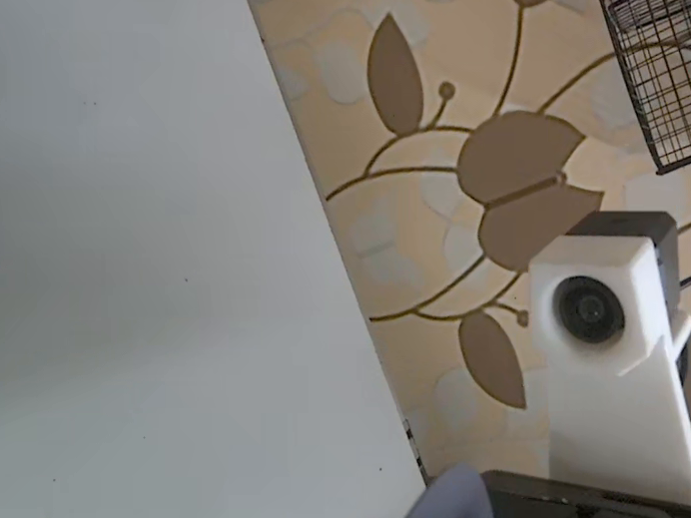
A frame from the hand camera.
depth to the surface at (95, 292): 0.436 metres
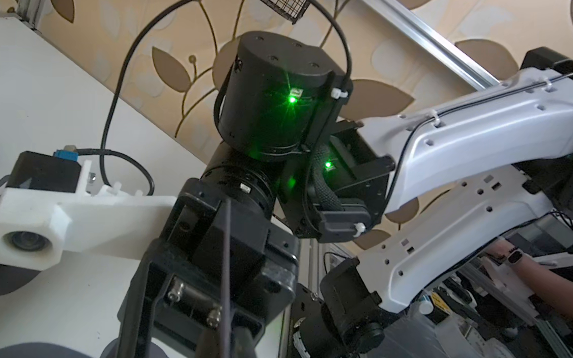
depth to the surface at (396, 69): 0.661 metres
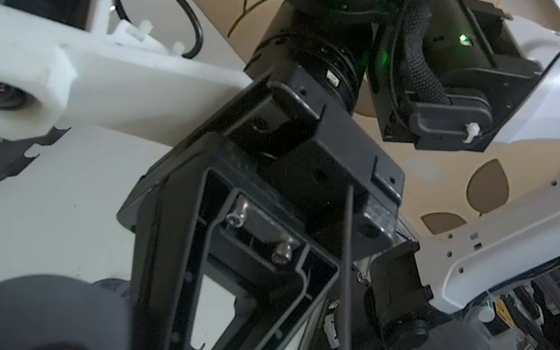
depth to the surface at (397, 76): 0.211 metres
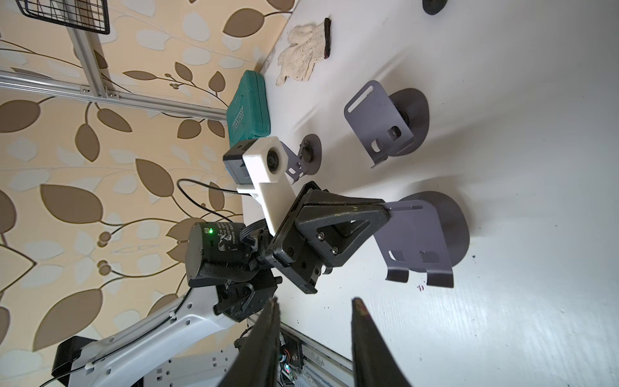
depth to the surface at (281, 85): 0.547 metres
